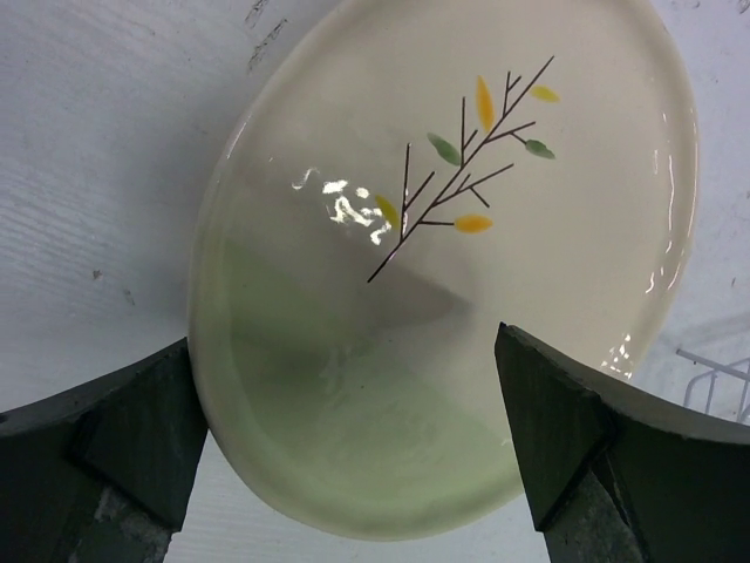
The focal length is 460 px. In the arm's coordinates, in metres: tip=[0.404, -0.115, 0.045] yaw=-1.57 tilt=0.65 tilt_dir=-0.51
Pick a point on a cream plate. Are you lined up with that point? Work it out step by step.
Cream plate: pixel (451, 169)
Spot straight below the gripper: (345, 345)
Error right in the image ~ 0.040 m
Error up in the image ~ 0.059 m
Image right, in the arm's axes = (cos(yaw), sin(yaw)) = (cos(-1.57), sin(-1.57)) = (0.001, -1.000)
Image up, in the arm's axes = (-sin(yaw), cos(yaw)) = (1.000, 0.001)
Move = error right * image right + error up * image up = 0.040 * (0.001, -1.000) + 0.059 * (1.000, 0.001) = (0.059, -0.040) m
New position = tip + move = (0.404, -0.115) + (0.059, -0.040) = (0.463, -0.155) m
Distance to move = sqrt(0.059**2 + (-0.040)**2) = 0.071 m
Lined up (within 0.02 m)? 0.071 >= 0.02, so no
